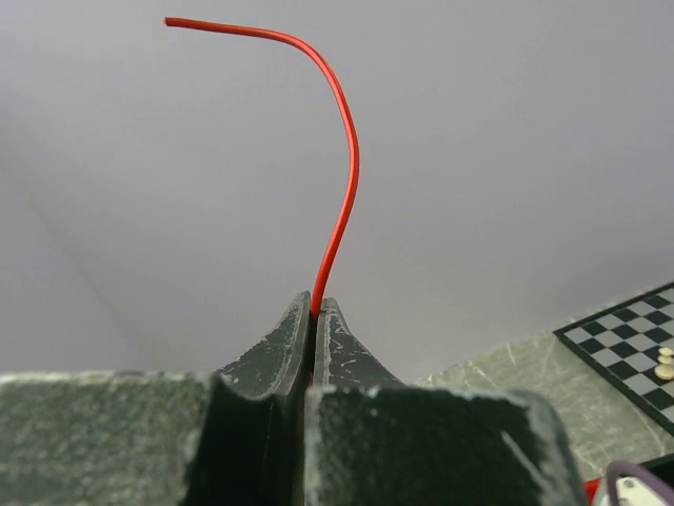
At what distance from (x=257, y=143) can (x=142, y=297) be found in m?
0.331

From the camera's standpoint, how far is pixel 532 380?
779 mm

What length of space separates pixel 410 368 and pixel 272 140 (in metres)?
0.538

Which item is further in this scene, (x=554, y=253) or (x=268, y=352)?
(x=554, y=253)

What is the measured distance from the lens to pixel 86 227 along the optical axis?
0.642 m

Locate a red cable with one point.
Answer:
(351, 192)

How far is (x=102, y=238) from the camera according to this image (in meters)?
0.654

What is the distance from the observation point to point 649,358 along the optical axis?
0.715 metres

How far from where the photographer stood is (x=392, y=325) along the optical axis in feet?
2.671

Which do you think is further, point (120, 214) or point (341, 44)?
point (120, 214)

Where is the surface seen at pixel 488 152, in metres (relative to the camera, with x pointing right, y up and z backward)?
(0.261, 0.176, -0.702)

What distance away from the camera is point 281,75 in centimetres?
60.2

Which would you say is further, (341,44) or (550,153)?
(550,153)

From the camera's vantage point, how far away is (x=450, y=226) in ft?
2.449

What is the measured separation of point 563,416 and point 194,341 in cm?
66.4

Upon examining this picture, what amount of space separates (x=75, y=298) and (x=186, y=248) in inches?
7.11

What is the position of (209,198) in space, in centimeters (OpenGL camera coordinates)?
(-20.2, 9.1, -65.7)

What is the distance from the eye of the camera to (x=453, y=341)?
2.806ft
